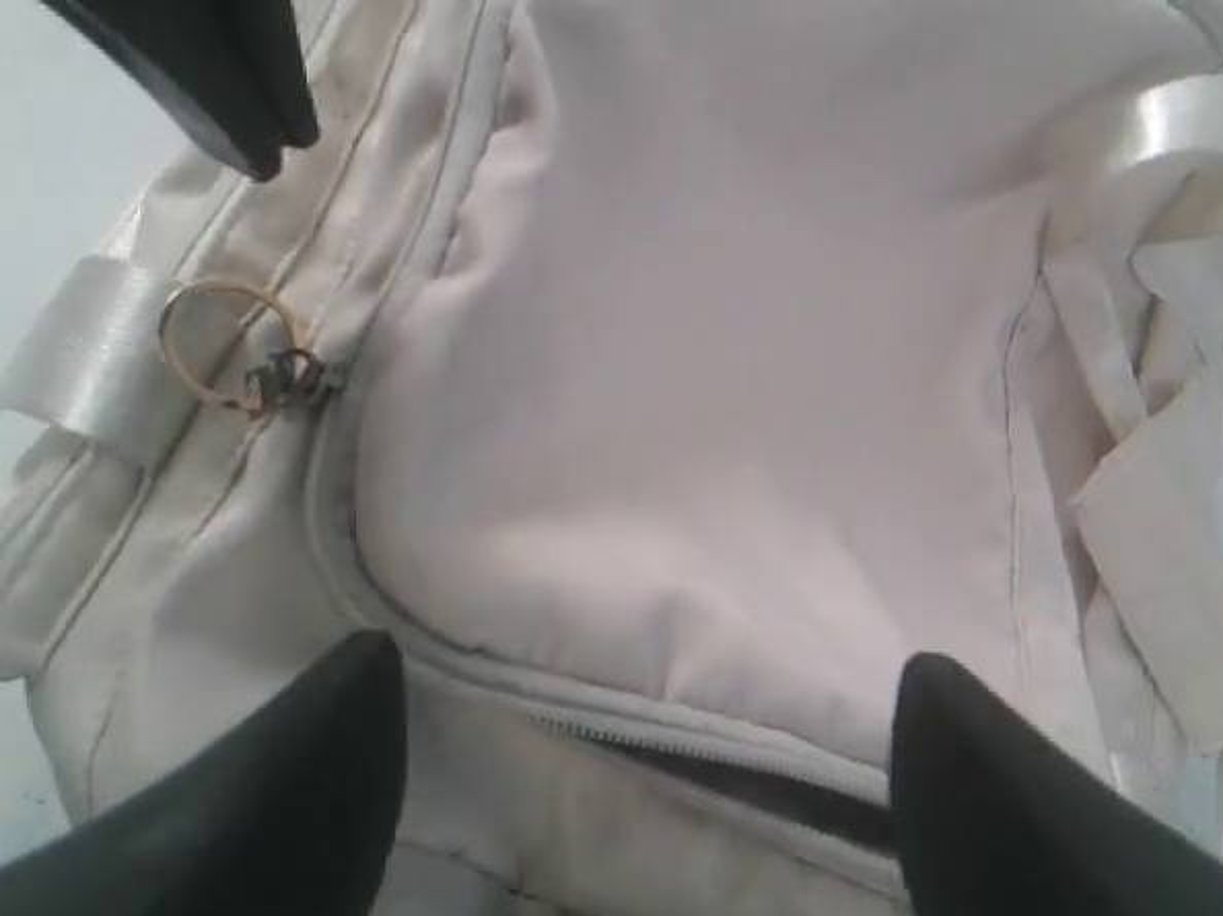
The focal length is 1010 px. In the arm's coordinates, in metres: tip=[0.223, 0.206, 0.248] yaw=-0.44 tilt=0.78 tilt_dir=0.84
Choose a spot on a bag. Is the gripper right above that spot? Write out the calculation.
Bag: at (725, 359)
Going straight down, the gripper lands at: (521, 774)
Error right in the image ≈ 0.055 m
Error up in the image ≈ 0.113 m
Image right, in the arm's axes = (cos(yaw), sin(yaw)) = (cos(-0.44), sin(-0.44)) = (0.905, -0.426)
Image up, in the arm's axes = (-sin(yaw), cos(yaw)) = (0.426, 0.905)
Move = error right × image right + error up × image up = 0.055 × (0.905, -0.426) + 0.113 × (0.426, 0.905) = (0.098, 0.079) m
Target = tip + move = (0.223, 0.206) + (0.098, 0.079) = (0.321, 0.285) m
Distance to move = √(0.098² + 0.079²) = 0.126 m
Lined up (within 0.02 m)? 0.126 ≥ 0.02, so no
